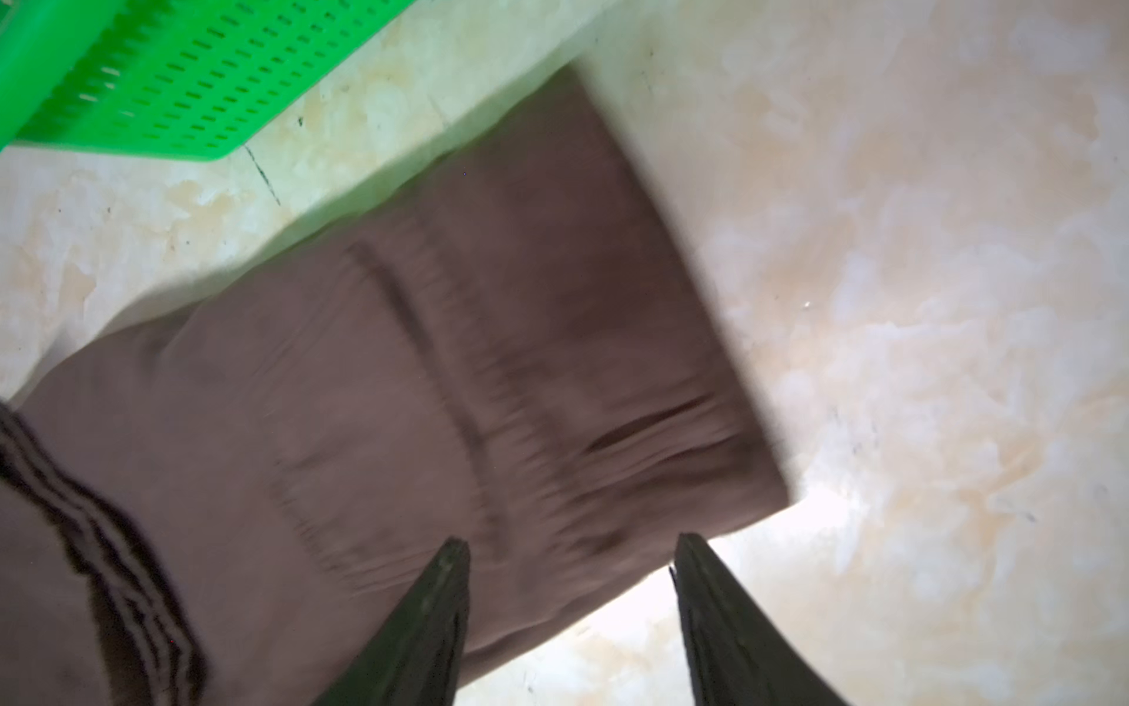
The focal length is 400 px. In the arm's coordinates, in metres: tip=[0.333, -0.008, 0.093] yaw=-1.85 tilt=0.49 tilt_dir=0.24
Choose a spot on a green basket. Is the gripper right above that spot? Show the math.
Green basket: at (123, 77)
Going straight down, the gripper lands at: (610, 475)
Gap right in the picture ≈ -0.162 m
Gap up in the picture ≈ 0.136 m
Picture right, in the arm's axes = (cos(yaw), sin(yaw)) = (cos(-1.85), sin(-1.85)) = (-0.276, -0.961)
Picture up, in the arm's axes = (-sin(yaw), cos(yaw)) = (0.961, -0.276)
Move = gap right × picture right + gap up × picture up = -0.162 × (-0.276, -0.961) + 0.136 × (0.961, -0.276) = (0.175, 0.118) m
Target = tip + move = (0.333, -0.008) + (0.175, 0.118) = (0.508, 0.110) m
Distance to move = √(0.175² + 0.118²) = 0.211 m
Lined up (within 0.02 m)? 0.211 ≥ 0.02, so no
